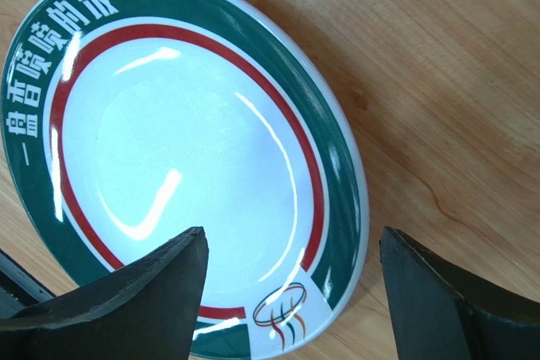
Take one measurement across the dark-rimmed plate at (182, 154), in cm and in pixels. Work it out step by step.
Actual size ≈ 18.9 cm
Edge pixels: (8, 50), (363, 266)
Size in the image = √((363 − 8)² + (266 − 50)²) = 416 px
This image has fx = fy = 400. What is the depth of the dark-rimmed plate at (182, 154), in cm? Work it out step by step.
Distance from the camera = focal length × actual size / size in the image = 400 × 18.9 / 416 = 18.2 cm
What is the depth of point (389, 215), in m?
0.183
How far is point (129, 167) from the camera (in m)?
0.209
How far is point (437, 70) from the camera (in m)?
0.152
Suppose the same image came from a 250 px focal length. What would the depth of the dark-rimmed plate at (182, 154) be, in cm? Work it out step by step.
Distance from the camera = focal length × actual size / size in the image = 250 × 18.9 / 416 = 11.4 cm
